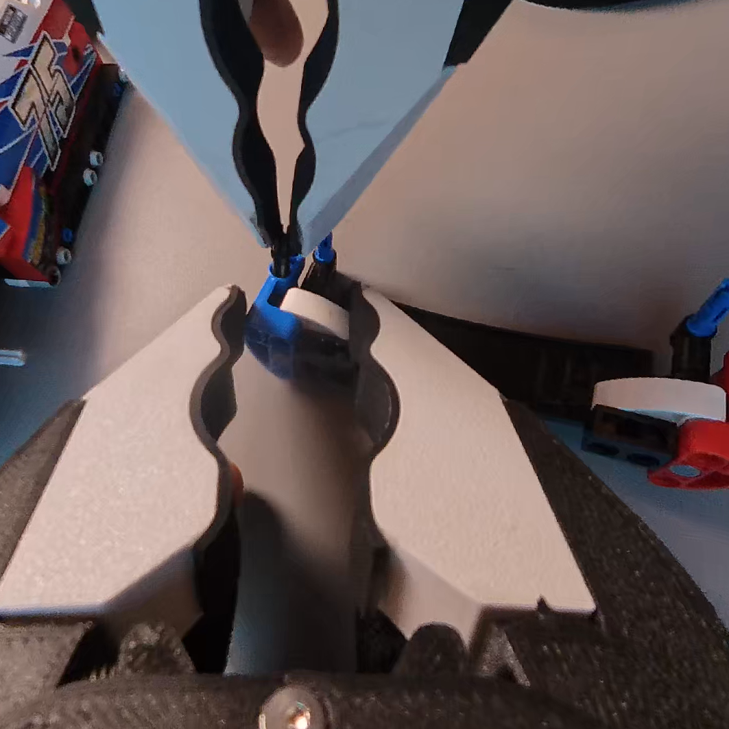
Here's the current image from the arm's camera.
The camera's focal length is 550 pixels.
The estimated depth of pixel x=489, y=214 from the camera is 17.9 cm.
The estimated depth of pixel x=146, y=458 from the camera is 8.0 cm.
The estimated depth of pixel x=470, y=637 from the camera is 6.7 cm.
